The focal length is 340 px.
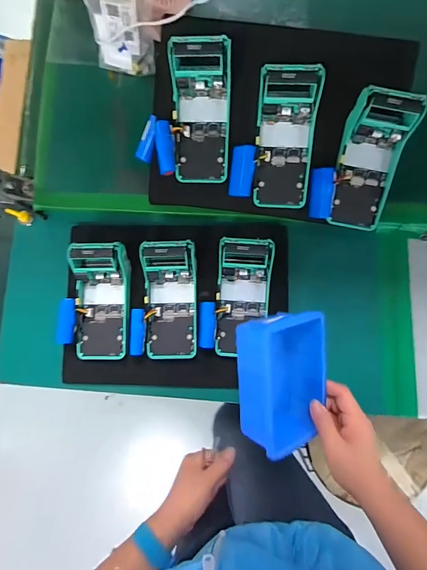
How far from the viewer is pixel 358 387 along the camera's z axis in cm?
52.4

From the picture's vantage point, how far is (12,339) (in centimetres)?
52.9

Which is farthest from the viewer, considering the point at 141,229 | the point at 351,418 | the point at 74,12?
the point at 74,12

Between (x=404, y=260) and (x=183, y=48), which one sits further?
(x=404, y=260)

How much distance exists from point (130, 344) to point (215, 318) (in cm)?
12.7

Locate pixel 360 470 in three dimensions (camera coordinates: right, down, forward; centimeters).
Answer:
(15.7, 19.8, 35.8)

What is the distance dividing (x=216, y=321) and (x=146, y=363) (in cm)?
12.8

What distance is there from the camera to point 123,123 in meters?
0.560

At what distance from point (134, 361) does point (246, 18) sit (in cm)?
58.8

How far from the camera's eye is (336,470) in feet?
1.191

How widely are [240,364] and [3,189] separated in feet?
1.531

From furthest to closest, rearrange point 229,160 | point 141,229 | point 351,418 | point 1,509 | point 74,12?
point 1,509 → point 74,12 → point 141,229 → point 229,160 → point 351,418

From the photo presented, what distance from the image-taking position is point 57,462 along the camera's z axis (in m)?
1.423

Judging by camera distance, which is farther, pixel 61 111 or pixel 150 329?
pixel 61 111

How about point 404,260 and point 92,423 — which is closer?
point 404,260

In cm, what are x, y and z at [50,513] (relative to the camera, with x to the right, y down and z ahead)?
(-66.0, 92.6, 136.1)

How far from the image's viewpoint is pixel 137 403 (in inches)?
64.61

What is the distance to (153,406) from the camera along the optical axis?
1.650m

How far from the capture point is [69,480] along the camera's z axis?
142.3 cm

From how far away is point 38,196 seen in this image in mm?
555

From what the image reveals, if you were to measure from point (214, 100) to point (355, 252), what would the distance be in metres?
0.312

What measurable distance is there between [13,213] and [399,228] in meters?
0.616

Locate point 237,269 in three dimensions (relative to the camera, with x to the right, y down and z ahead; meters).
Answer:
(0.035, -0.022, 0.488)
